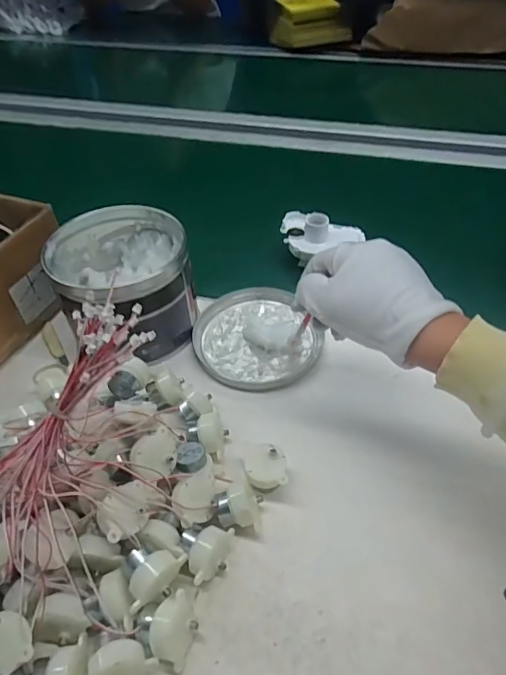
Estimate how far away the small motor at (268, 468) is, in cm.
36.3
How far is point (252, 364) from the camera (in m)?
0.476
